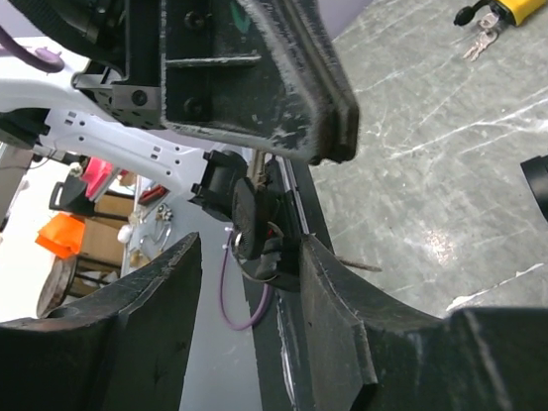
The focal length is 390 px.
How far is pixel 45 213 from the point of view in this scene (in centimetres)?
246.8

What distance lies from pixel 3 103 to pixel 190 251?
1.175 ft

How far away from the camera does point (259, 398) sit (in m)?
0.495

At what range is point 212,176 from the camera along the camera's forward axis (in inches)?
20.23

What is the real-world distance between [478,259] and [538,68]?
8.07 inches

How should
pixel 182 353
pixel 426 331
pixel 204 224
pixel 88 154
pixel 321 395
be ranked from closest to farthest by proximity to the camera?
pixel 426 331 → pixel 321 395 → pixel 182 353 → pixel 88 154 → pixel 204 224

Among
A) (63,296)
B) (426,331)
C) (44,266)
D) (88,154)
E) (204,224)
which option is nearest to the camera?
(426,331)

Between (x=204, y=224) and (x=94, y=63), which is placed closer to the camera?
(x=94, y=63)

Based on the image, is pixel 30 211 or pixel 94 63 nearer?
pixel 94 63

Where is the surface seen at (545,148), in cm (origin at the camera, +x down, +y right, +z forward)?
(-5.3, 24.9, 35.9)

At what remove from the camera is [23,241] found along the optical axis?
231.5 cm

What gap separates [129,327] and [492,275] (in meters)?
0.361

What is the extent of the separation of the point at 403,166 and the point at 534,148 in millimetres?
137

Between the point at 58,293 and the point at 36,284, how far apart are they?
1.364ft

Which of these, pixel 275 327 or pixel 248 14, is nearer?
pixel 248 14

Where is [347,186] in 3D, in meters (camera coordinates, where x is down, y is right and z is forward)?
(-0.026, 0.098, 0.526)

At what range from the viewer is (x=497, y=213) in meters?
0.369

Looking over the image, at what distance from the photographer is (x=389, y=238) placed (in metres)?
0.447

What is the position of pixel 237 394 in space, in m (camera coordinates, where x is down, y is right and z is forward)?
(0.253, -0.049, 0.525)

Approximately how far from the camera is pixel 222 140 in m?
0.122

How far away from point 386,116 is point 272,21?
45.5 centimetres

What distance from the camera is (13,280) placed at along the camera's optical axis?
2.170 metres

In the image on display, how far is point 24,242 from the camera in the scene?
2.312 meters
